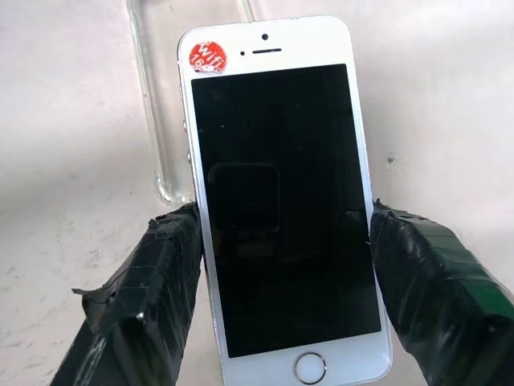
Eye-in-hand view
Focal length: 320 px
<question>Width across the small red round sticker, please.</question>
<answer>0.012 metres</answer>
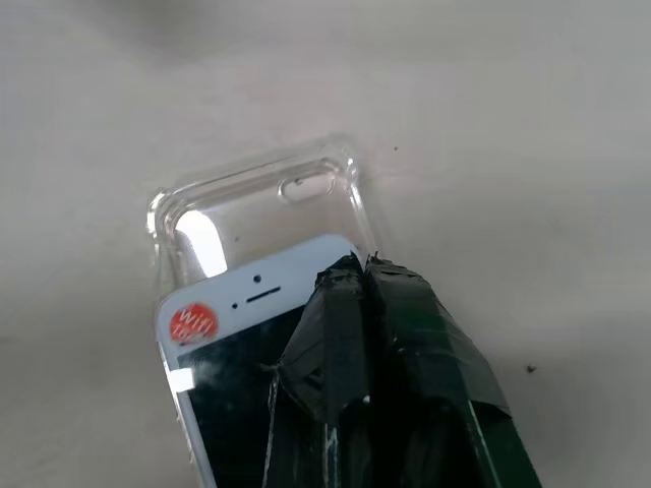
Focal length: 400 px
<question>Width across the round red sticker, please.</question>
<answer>0.011 metres</answer>
